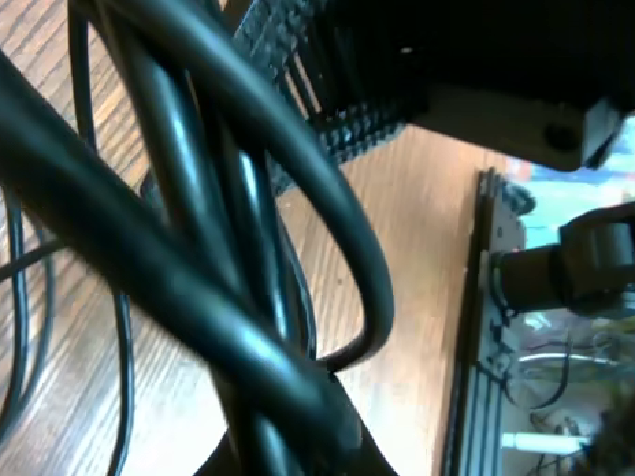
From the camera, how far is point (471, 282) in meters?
0.467

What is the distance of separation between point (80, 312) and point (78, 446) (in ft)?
0.214

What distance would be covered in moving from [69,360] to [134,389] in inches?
1.47

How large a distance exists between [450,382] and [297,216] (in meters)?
0.218

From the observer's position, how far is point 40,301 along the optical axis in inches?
8.57

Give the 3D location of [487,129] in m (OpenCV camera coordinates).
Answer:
(0.043, -0.028, 0.114)

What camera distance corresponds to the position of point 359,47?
0.109m

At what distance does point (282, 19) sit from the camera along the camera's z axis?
0.093 metres

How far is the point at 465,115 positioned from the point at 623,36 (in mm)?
38

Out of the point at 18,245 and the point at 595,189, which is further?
the point at 595,189

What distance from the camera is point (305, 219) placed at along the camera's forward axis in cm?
34.7

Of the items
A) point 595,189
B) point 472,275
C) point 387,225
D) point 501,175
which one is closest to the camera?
point 387,225

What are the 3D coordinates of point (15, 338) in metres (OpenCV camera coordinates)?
(-0.144, 0.048, 0.207)

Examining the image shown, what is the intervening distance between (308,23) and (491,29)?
0.136 ft

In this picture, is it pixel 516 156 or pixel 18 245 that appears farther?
pixel 18 245

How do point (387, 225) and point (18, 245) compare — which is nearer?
point (18, 245)

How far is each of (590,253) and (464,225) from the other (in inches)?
5.68

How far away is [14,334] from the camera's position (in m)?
0.207

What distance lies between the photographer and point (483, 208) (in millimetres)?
512

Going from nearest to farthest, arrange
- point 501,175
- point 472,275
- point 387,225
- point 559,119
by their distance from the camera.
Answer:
point 559,119, point 387,225, point 472,275, point 501,175

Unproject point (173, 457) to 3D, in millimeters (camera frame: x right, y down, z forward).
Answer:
(-79, 120, 241)

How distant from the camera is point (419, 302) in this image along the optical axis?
413 mm

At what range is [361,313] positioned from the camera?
36.1 cm
